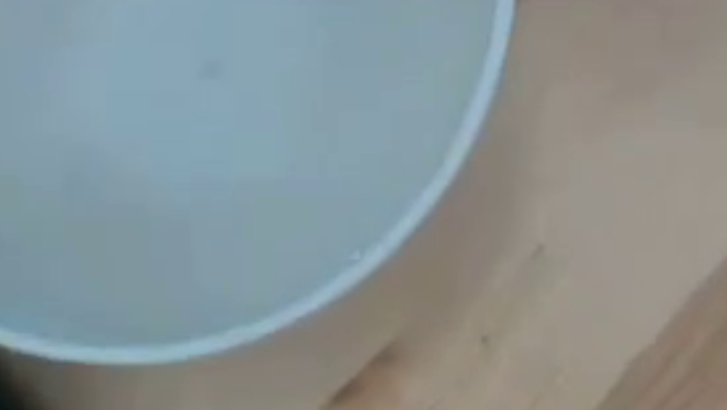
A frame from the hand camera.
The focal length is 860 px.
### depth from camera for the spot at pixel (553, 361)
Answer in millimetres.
234 millimetres

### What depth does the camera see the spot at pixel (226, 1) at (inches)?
10 inches

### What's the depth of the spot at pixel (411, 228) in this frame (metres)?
0.17 metres

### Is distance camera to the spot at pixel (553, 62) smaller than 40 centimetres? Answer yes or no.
yes

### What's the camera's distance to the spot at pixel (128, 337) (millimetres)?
169 millimetres

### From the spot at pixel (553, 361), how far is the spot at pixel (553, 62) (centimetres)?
8 centimetres

